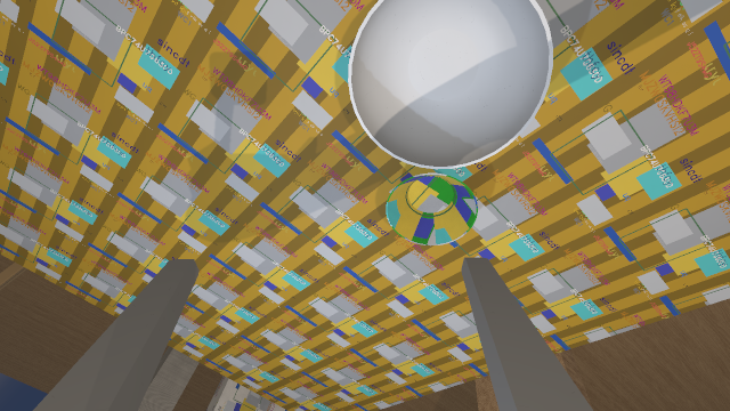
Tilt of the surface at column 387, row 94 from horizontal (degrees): 40
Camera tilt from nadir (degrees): 37
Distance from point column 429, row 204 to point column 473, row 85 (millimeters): 153
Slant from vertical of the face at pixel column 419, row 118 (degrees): 55
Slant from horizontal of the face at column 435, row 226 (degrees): 55
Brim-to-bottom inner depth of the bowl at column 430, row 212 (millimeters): 35
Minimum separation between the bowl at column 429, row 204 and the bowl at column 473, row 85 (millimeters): 17
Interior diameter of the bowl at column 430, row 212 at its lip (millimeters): 101
